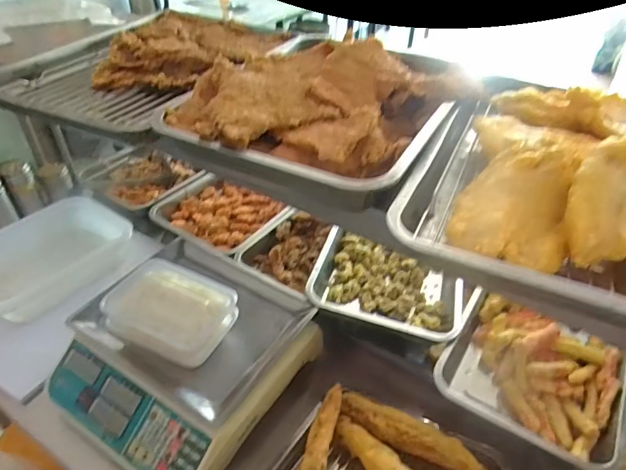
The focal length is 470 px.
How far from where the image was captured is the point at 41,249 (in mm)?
959

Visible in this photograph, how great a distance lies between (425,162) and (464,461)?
16.95 inches

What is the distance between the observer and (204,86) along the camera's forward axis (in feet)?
1.668

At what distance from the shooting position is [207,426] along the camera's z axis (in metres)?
0.632

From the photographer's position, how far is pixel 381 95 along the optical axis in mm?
501

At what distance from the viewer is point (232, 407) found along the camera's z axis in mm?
654

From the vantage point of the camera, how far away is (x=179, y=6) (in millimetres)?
2507

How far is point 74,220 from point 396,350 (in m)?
0.687

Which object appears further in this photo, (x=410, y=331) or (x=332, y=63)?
(x=410, y=331)

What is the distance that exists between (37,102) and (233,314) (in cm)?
37.1

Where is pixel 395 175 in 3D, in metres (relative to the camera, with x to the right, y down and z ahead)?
(0.070, -0.050, 0.395)

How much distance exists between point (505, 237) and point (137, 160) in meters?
1.067

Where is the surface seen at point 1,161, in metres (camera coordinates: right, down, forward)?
(-0.687, -0.161, 1.060)

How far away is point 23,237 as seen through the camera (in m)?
0.961

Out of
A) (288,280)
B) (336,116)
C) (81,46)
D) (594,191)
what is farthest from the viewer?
(288,280)

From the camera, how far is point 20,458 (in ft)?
3.965

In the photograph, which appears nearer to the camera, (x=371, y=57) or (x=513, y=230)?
(x=513, y=230)

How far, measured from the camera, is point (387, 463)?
61.0 cm

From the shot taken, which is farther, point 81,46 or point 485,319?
point 485,319

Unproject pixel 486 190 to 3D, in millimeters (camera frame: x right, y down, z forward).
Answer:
(146, -37, 387)

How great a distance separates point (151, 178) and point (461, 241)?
3.311 ft

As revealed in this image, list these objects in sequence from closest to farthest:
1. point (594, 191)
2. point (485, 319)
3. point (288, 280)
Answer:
point (594, 191) → point (485, 319) → point (288, 280)

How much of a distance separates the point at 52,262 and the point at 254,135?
70.4cm
